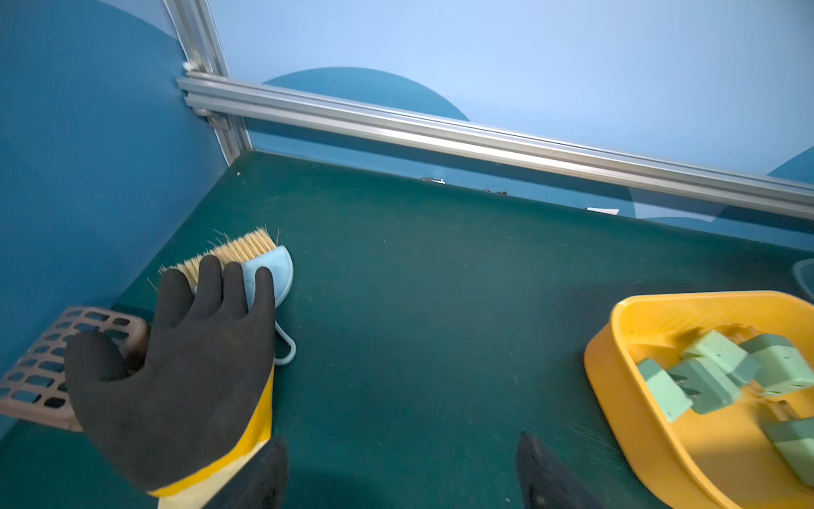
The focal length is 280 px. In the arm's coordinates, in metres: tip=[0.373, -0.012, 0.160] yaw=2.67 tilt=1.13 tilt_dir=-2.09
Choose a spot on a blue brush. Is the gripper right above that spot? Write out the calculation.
Blue brush: pixel (281, 269)
Spot straight below the gripper: (379, 472)
Offset right in the picture ~ -0.110 m
Offset up in the picture ~ 0.161 m
Picture right, in the arm's axes = (cos(yaw), sin(yaw)) = (cos(2.67), sin(2.67)) = (-0.891, 0.454)
Picture up, in the arm's axes = (-sin(yaw), cos(yaw)) = (-0.454, -0.891)
Move = offset right * picture right + offset up * picture up = -0.110 * (-0.891, 0.454) + 0.161 * (-0.454, -0.891) = (0.025, -0.193) m
New position = tip + move = (0.373, -0.012) + (0.025, -0.193) = (0.398, -0.205) m
Distance to move = sqrt(0.025**2 + (-0.193)**2) = 0.195 m
Lined up (within 0.02 m)? 0.195 >= 0.02, so no
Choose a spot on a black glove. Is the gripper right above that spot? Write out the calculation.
Black glove: pixel (185, 362)
Spot straight below the gripper: (379, 472)
Offset right in the picture ~ -0.145 m
Offset up in the picture ~ 0.058 m
Picture right, in the arm's axes = (cos(yaw), sin(yaw)) = (cos(2.67), sin(2.67)) = (-0.891, 0.454)
Picture up, in the arm's axes = (-sin(yaw), cos(yaw)) = (-0.454, -0.891)
Move = offset right * picture right + offset up * picture up = -0.145 * (-0.891, 0.454) + 0.058 * (-0.454, -0.891) = (0.103, -0.118) m
New position = tip + move = (0.373, -0.012) + (0.103, -0.118) = (0.476, -0.130) m
Distance to move = sqrt(0.103**2 + (-0.118)**2) = 0.157 m
Lined up (within 0.02 m)? 0.157 >= 0.02, so no
